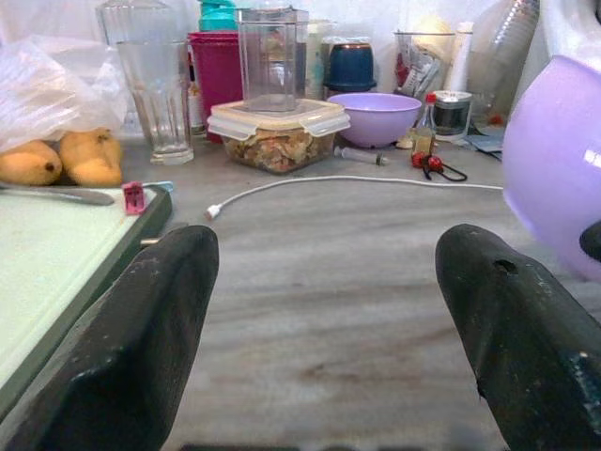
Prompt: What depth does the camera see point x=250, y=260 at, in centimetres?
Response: 29.5

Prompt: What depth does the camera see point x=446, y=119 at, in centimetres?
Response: 59.1

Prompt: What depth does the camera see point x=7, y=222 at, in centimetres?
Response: 31.1

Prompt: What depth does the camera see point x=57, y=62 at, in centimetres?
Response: 37.2

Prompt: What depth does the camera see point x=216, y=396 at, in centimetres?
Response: 18.7

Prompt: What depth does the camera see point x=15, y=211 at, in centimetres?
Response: 32.8

